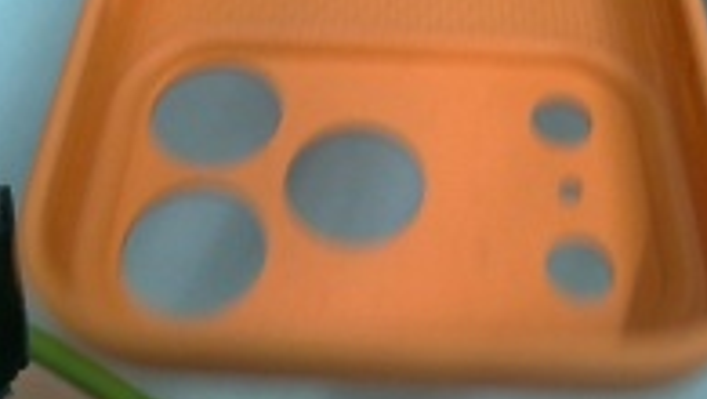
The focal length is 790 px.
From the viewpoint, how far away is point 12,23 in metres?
0.201

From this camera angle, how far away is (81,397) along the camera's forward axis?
0.516ft

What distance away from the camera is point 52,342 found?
160mm

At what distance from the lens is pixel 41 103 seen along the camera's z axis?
0.194 m

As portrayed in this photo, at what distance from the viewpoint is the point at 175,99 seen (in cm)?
19.9

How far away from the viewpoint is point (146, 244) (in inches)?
7.21
